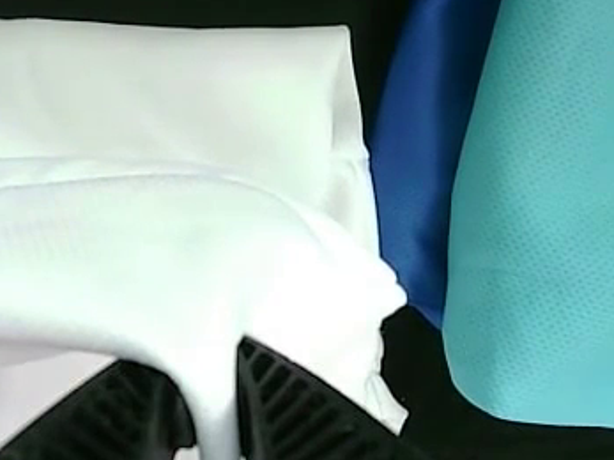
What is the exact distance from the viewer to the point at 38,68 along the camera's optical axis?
0.187m

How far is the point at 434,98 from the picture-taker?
19.5cm

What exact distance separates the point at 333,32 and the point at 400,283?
0.068m

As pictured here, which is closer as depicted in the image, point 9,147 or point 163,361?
point 163,361

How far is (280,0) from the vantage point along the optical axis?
0.210 m

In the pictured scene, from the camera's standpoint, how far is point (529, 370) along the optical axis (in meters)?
0.179

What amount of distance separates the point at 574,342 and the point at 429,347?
5.5 centimetres

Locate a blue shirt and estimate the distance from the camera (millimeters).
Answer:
(439,149), 194 millimeters

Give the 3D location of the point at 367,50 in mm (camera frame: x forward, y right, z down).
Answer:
(214, 16, -48)

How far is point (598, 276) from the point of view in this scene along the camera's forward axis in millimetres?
183

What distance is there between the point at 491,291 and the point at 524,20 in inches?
2.37

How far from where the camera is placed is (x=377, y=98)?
21.3 cm

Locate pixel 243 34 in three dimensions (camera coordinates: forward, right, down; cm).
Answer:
(20.0, -1.6, -4.9)

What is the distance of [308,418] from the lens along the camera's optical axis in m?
0.108

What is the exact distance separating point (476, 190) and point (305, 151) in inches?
1.61

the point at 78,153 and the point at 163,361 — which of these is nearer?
the point at 163,361

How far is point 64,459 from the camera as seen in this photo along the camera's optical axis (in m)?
0.098
